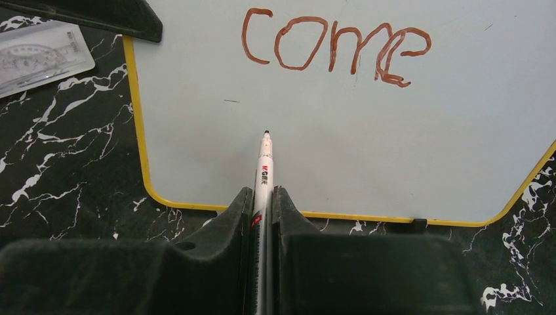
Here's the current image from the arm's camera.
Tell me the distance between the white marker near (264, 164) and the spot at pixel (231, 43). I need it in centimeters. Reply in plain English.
Straight-line distance, the white marker near (264, 164) to the spot at pixel (231, 43): 8.9 centimeters.
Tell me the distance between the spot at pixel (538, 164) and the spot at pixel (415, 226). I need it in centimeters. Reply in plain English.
Straight-line distance, the spot at pixel (538, 164) to the spot at pixel (415, 226): 11.7 centimeters.
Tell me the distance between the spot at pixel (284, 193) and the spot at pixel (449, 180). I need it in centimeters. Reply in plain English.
Straight-line distance, the spot at pixel (284, 193) to the spot at pixel (449, 180): 19.7 centimeters.
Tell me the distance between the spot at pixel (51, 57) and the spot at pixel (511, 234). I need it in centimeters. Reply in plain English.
Straight-line distance, the spot at pixel (51, 57) to the spot at pixel (511, 234): 55.5 centimeters.
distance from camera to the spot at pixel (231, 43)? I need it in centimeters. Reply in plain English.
Measured from the camera, the spot at pixel (231, 43) is 19.1 centimeters away.
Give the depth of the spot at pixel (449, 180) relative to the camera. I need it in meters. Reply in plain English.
Relative to the camera, the spot at pixel (449, 180) sits at a depth of 0.257 meters.
